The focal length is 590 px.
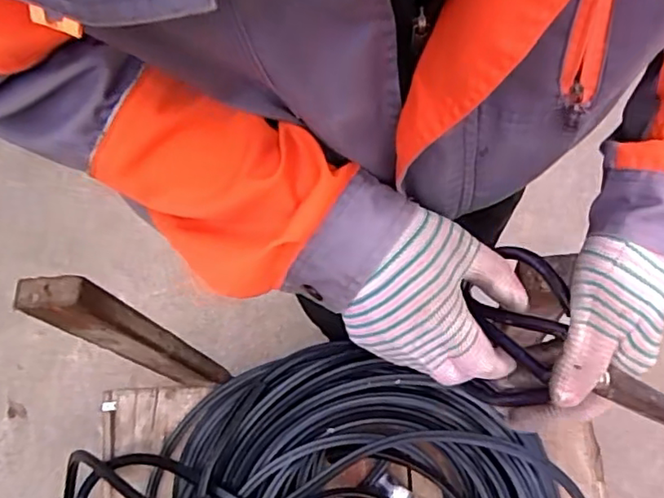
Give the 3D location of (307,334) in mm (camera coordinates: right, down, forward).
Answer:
(-49, 199, 1362)

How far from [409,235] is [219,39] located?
157 millimetres

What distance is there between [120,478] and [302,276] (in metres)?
0.831

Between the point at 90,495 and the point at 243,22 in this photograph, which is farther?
the point at 90,495

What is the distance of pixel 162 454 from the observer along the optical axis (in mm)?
1059

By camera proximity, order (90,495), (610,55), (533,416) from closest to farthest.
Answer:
(610,55) < (533,416) < (90,495)

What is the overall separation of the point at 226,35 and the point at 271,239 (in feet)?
0.400

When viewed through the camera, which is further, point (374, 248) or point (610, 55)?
point (374, 248)

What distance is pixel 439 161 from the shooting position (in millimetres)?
351

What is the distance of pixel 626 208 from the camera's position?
33.7 cm

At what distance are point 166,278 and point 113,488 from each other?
0.523m

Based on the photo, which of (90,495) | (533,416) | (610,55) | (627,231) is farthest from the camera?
(90,495)

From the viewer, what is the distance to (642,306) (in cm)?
32.2

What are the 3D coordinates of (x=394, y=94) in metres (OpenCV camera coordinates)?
(0.035, -0.082, 0.318)

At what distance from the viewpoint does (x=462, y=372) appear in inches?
14.68

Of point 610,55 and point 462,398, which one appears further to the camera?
point 462,398

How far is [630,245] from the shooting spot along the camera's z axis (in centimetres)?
33.1

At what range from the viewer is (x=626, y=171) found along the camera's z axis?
1.126 ft

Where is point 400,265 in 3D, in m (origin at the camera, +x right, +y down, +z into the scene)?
(0.043, 0.010, 0.356)

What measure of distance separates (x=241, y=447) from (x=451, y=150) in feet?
2.487

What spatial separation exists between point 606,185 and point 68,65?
1.017ft

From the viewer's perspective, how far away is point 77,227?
1.552 meters

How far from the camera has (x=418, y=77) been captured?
29.0 centimetres
